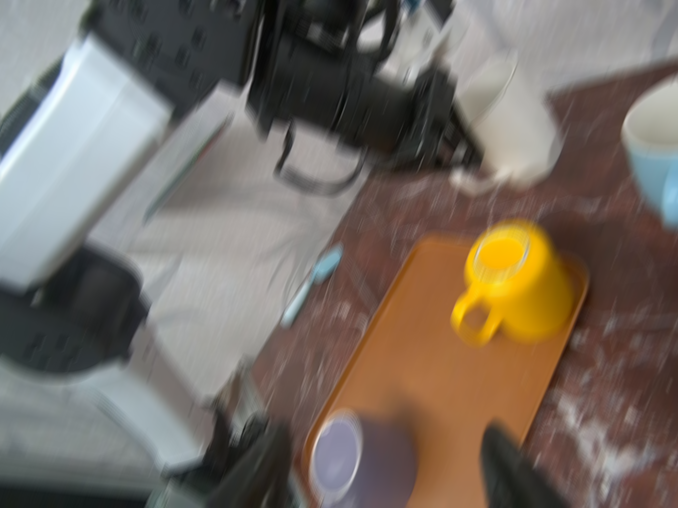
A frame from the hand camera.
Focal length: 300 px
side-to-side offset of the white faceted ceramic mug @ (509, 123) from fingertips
Right 12.4 centimetres

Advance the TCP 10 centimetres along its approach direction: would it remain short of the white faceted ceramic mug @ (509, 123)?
Yes

